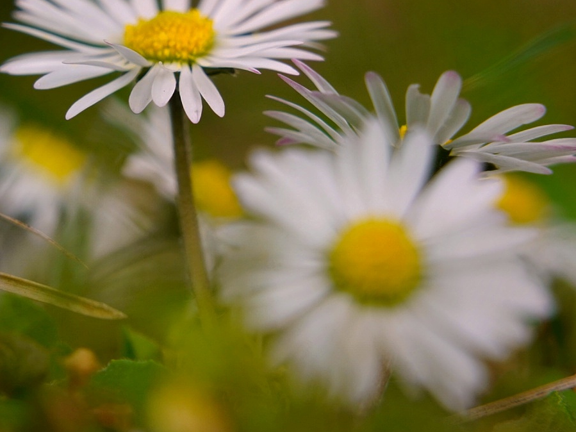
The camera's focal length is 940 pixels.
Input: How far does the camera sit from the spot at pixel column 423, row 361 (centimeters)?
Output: The spot at pixel column 423, row 361 lies at roughly 5 cm from the camera.
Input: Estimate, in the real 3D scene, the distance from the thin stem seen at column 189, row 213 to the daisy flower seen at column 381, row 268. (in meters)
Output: A string stretched from the thin stem seen at column 189, row 213 to the daisy flower seen at column 381, row 268 would measure 0.02 m.
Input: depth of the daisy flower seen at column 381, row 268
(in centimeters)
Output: The camera sees the daisy flower seen at column 381, row 268 at a depth of 5 cm.
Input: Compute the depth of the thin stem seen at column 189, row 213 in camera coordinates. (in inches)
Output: The thin stem seen at column 189, row 213 lies at roughly 3 in from the camera.
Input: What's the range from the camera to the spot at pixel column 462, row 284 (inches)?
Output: The spot at pixel column 462, row 284 appears at a camera distance of 2 in.
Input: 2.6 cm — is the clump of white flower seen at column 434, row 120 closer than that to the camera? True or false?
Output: False.
